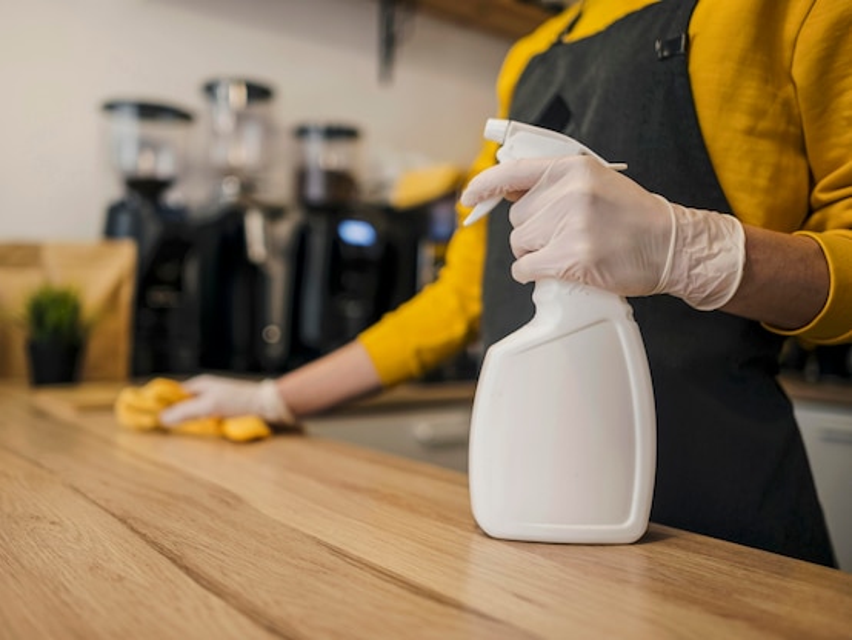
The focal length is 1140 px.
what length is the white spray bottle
10.8 inches.
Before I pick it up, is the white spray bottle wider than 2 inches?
Yes.
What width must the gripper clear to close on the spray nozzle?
1.0 inches.
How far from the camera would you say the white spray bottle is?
30.0 inches.
